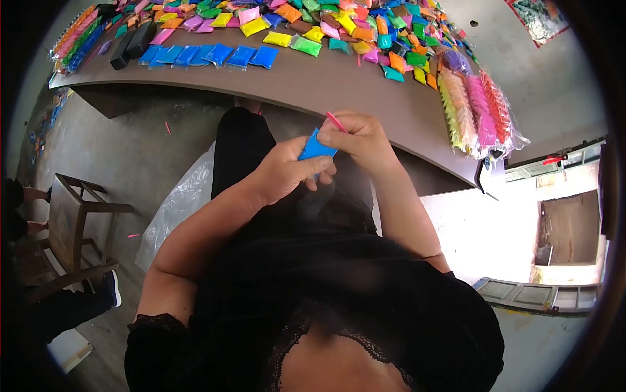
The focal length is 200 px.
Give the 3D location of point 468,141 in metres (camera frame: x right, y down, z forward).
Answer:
(0.473, -0.142, 0.449)

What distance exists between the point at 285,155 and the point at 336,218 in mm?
123

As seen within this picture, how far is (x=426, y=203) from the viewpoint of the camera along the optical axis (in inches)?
48.91

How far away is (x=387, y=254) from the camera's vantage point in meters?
0.231

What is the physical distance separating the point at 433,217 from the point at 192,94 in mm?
1806

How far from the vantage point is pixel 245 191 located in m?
0.247

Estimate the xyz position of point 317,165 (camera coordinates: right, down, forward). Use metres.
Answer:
(0.009, -0.032, 0.270)

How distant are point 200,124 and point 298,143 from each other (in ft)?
3.047

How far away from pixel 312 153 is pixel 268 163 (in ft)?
0.201

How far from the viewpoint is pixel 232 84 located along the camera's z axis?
1.244 feet

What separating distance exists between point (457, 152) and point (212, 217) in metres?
0.690

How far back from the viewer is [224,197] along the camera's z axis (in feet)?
0.840

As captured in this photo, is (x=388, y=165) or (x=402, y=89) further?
(x=402, y=89)

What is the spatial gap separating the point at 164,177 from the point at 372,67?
41.81 inches

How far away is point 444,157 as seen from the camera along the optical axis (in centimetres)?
49.4

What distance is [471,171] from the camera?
0.533m

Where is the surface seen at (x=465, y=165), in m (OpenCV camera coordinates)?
(0.521, -0.079, 0.520)

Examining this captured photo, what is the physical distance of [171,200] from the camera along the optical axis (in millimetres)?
721

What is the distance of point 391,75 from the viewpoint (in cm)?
46.5
